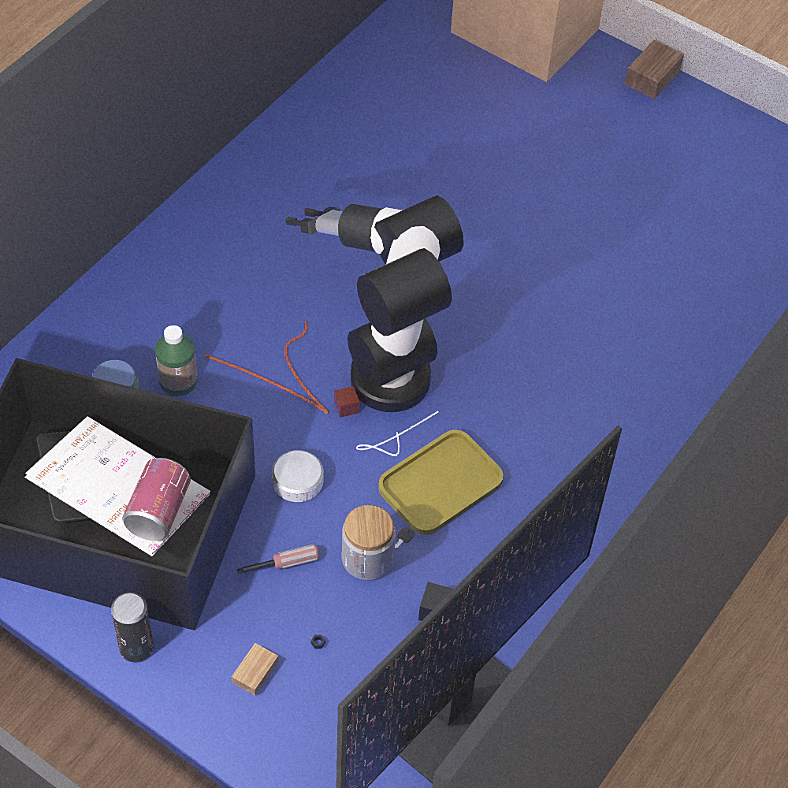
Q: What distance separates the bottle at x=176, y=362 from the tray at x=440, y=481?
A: 0.48 m
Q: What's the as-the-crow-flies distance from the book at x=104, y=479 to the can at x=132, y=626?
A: 0.27 m
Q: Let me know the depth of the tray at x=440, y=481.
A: 2.82 m
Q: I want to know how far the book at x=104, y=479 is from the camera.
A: 2.66 m
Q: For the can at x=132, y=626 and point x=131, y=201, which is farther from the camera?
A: point x=131, y=201
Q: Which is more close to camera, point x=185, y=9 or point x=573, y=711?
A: point x=573, y=711
